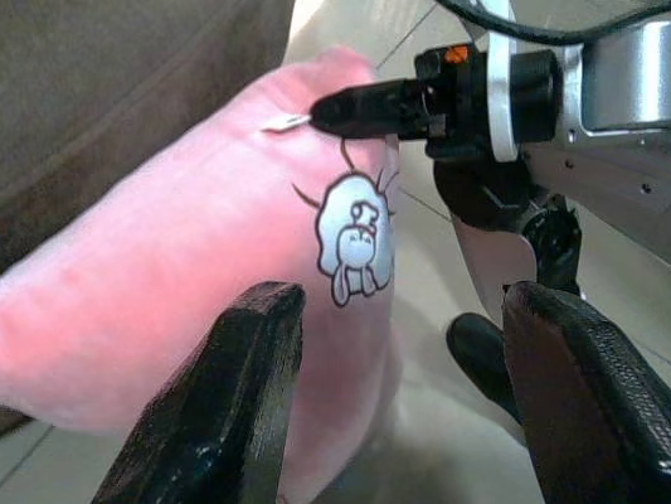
depth to the spot at pixel <372, 471> (mm) = 572
depth to the spot at pixel <361, 344> (mm) = 336
depth to the spot at pixel <243, 29> (mm) = 316
depth to the spot at pixel <198, 313> (mm) = 239
depth to the spot at pixel <358, 105> (mm) = 276
depth to the spot at pixel <392, 425> (mm) = 595
camera-to-spot at pixel <37, 129> distance (mm) = 232
